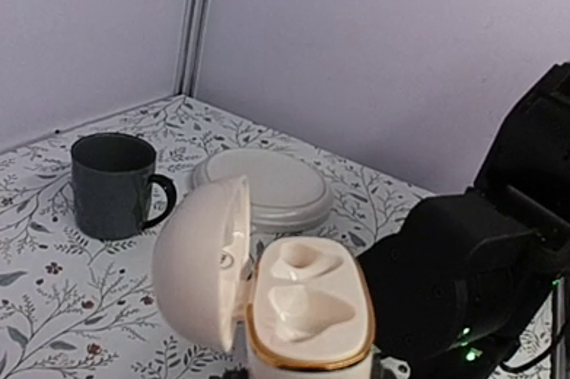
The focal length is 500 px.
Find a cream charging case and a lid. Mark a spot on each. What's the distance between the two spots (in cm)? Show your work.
Cream charging case: at (302, 305), depth ≈ 8.3 cm
Lid: at (292, 197), depth ≈ 60.7 cm
Difference in the image plane ≈ 4.6 cm
Depth difference = 60.7 - 8.3 = 52.4 cm
Total distance = √(difference in the image plane² + depth difference²) = √(4.6² + 52.4²) = 52.6 cm
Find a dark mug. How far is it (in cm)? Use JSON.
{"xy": [114, 175], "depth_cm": 44.8}
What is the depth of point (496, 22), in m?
0.695
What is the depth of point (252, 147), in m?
0.707
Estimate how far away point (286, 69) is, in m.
0.872
